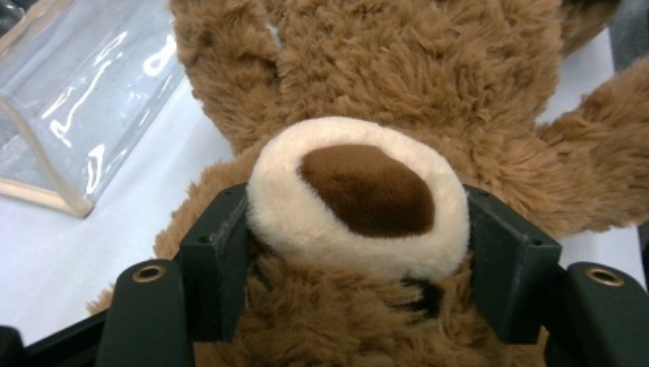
### Which is the more distant of pixel column 211, row 79 and pixel column 167, row 266?
pixel column 211, row 79

### Of the two, pixel column 161, row 197 and pixel column 232, row 230, which one is farther back?
pixel column 161, row 197

### Measure how far pixel column 232, row 230 and pixel column 372, row 82 are from each other.
9.6 cm

### How far away from the viewer does pixel column 372, row 82 sit?
14.7 cm

### Is it pixel column 207, row 81 or pixel column 267, row 197 that's closer to the camera?
pixel column 267, row 197

